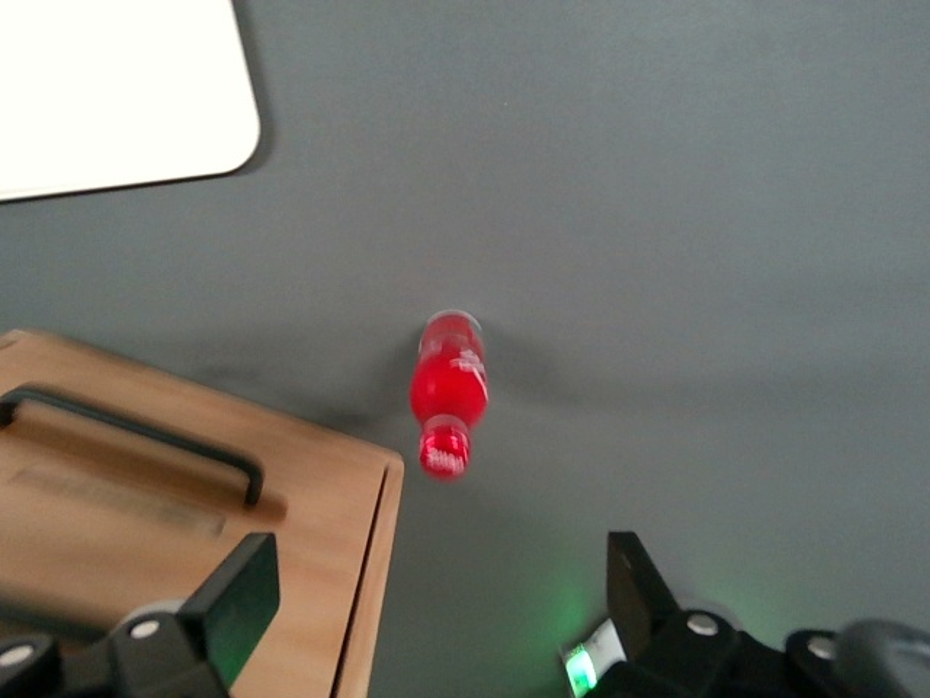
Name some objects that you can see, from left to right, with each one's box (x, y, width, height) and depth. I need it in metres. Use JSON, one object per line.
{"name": "white board", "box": [0, 0, 260, 201], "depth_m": 0.380}
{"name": "wooden box", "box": [0, 332, 403, 366], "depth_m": 0.314}
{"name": "red bottle", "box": [410, 310, 78, 170], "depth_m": 0.343}

